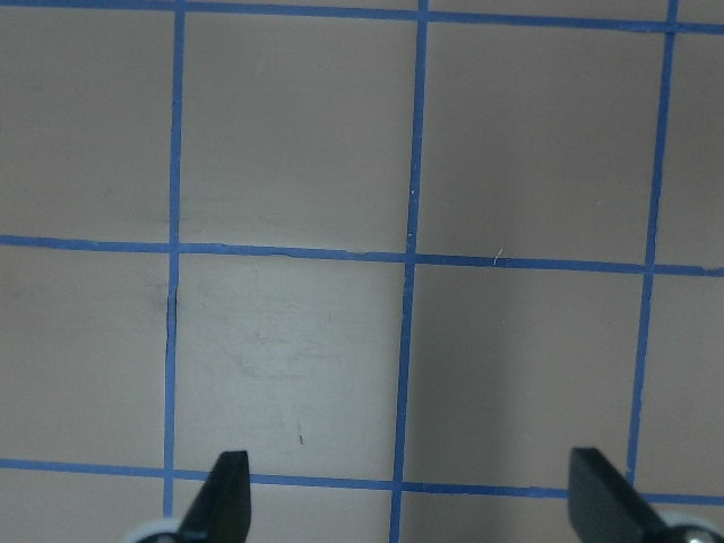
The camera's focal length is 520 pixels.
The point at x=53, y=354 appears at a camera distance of 543 millimeters.
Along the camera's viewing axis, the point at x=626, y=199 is 523 millimeters out.
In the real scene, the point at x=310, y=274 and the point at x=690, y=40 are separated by 442 millimeters, point to point.
